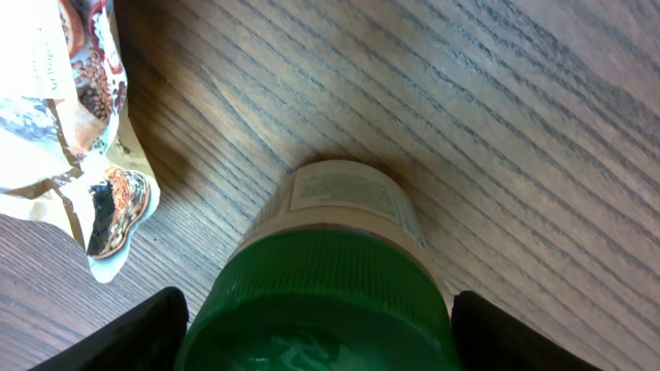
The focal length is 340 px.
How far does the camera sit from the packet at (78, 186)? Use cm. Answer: 14.3 cm.
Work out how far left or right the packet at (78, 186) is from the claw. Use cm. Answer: Left: 10.8 cm.
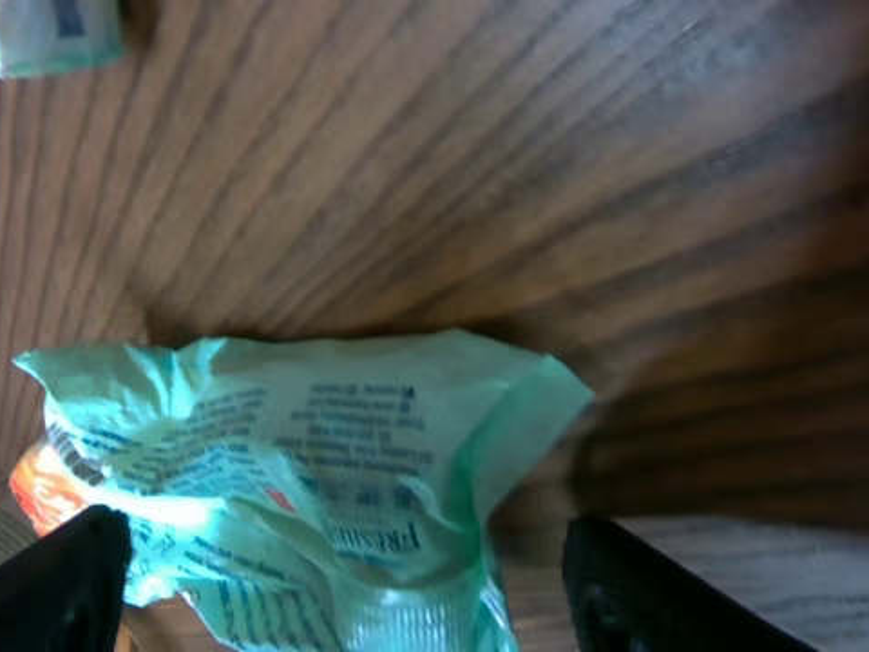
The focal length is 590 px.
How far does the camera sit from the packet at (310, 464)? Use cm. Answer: 9.8 cm.
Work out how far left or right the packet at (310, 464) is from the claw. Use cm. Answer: Left: 0.8 cm.
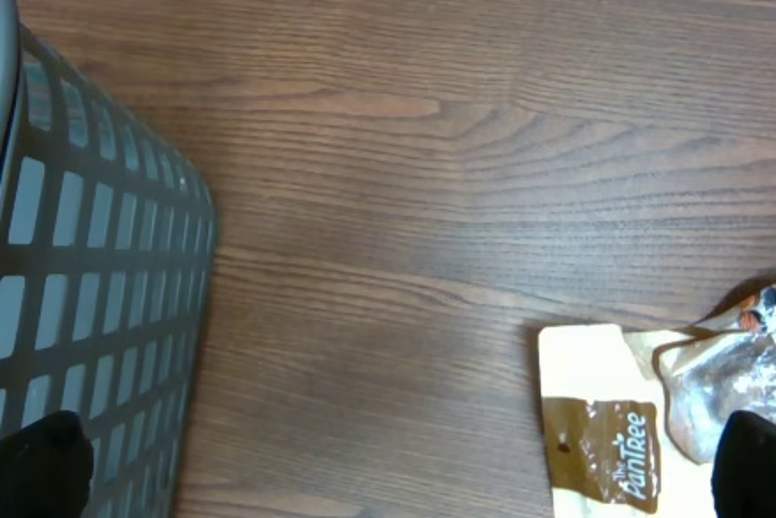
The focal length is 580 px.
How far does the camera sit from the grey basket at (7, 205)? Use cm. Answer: 15.8 cm.
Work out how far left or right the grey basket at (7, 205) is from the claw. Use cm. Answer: Left: 10.1 cm.
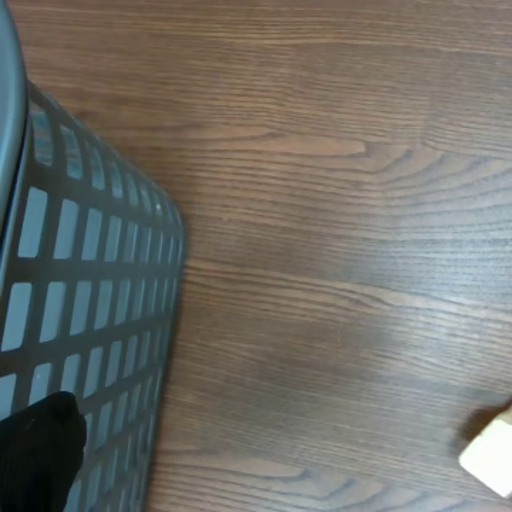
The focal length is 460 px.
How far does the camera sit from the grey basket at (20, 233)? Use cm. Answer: 16.3 cm.
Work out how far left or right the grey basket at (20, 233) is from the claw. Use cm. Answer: Left: 10.2 cm.
